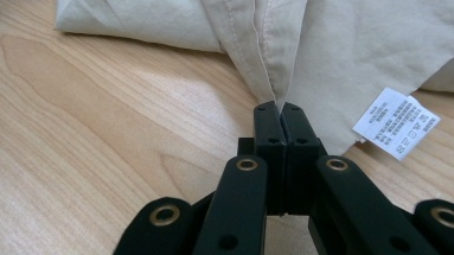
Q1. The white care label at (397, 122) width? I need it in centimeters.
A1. 2.5 centimeters

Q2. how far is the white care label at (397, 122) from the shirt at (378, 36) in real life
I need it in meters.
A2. 0.043 meters

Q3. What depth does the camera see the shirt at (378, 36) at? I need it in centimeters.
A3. 12.4 centimeters

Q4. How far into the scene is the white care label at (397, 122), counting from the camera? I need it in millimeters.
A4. 115 millimeters

